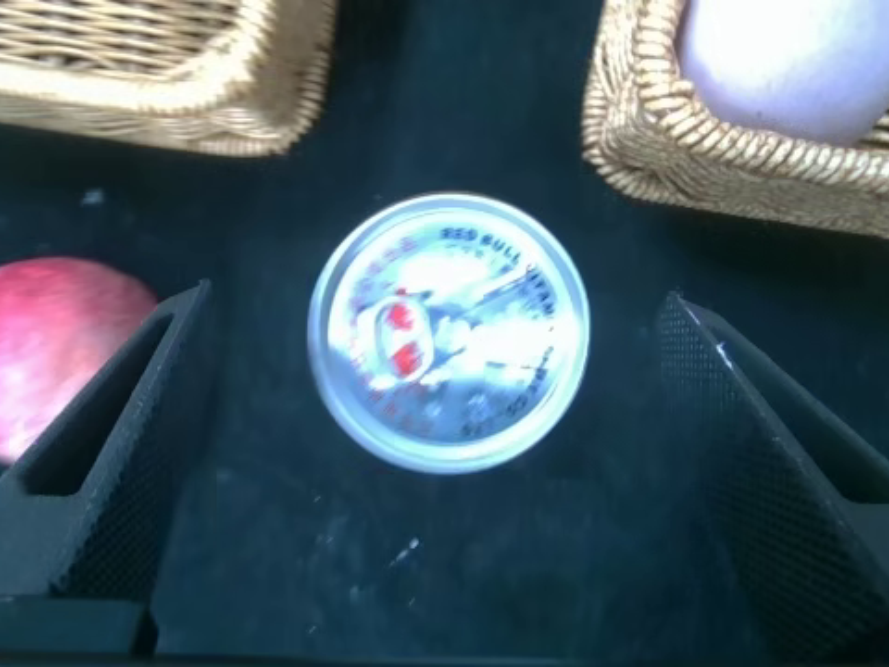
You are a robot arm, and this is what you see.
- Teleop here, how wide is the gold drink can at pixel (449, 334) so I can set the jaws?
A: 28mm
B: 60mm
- B
